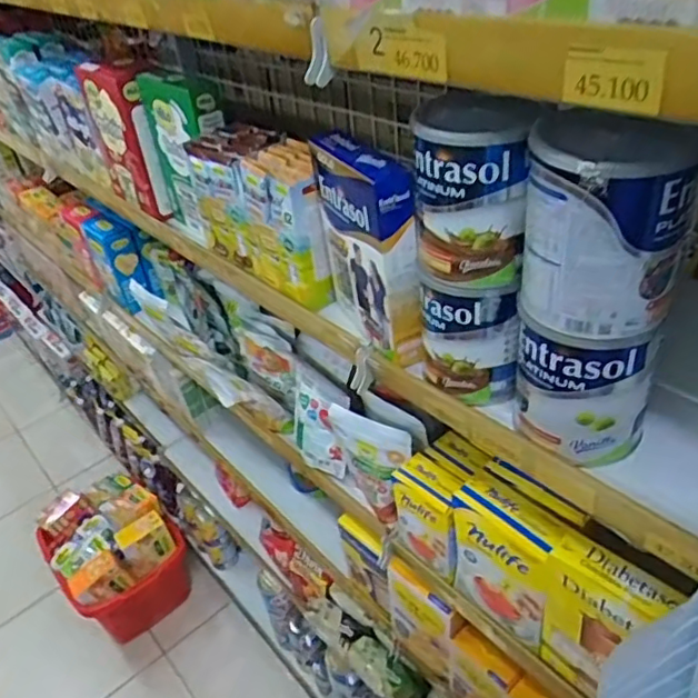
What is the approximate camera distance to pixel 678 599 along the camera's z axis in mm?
519

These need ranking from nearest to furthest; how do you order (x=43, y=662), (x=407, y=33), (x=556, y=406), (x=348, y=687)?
(x=407, y=33), (x=556, y=406), (x=348, y=687), (x=43, y=662)

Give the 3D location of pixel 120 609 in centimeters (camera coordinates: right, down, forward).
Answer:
(-55.7, 63.5, 156.8)

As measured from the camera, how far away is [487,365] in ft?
1.763

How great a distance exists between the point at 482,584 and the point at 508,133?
1.546ft

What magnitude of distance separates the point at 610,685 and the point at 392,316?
32.1cm

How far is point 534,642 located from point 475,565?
0.101m

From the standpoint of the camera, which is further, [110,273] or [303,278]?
[110,273]

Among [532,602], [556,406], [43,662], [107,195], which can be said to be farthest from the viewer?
[43,662]

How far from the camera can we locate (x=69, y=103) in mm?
1003

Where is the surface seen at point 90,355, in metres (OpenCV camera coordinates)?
(-0.781, 0.018, 1.943)

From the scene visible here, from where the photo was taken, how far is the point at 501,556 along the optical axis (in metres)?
0.628

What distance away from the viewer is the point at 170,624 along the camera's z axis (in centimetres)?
167.3

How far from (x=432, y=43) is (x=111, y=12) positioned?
51.0 cm

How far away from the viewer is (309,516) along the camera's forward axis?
46.13 inches

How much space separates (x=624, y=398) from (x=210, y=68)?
1121mm

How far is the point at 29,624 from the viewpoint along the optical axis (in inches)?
67.91

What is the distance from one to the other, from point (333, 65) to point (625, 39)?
22.4cm

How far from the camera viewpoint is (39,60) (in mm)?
1111

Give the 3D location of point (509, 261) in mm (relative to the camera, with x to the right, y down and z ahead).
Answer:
(121, -66, 483)

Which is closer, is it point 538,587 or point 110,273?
point 538,587

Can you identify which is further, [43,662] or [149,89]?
[43,662]

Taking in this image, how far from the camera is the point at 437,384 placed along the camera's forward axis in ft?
1.879
